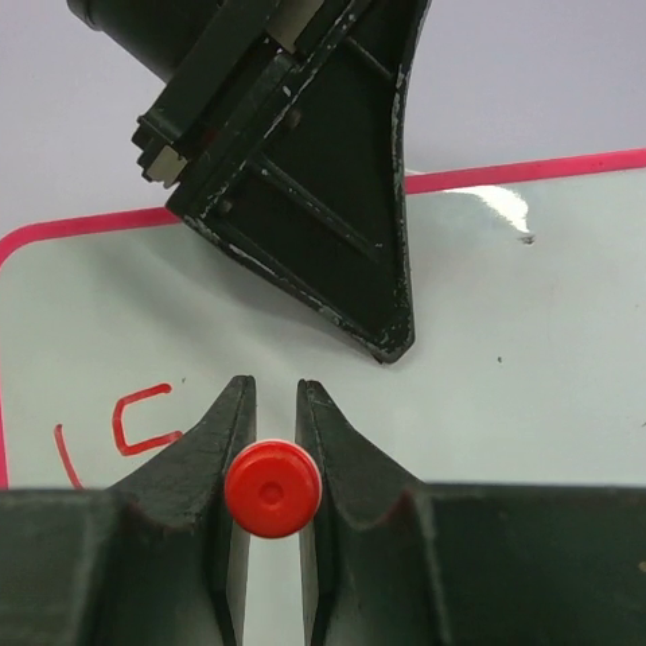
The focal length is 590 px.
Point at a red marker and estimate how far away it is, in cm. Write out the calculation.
Position in the image: (271, 489)
Edges: (273, 439), (273, 539)
Span in the image = 539 - 439 = 100 px
Real span ≈ 1.3 cm
Distance = focal length · real span / span in the image = 590 · 1.3 / 100 = 7.7 cm
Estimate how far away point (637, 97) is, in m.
0.583
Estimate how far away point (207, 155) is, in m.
0.149
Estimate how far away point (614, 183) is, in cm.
18.8
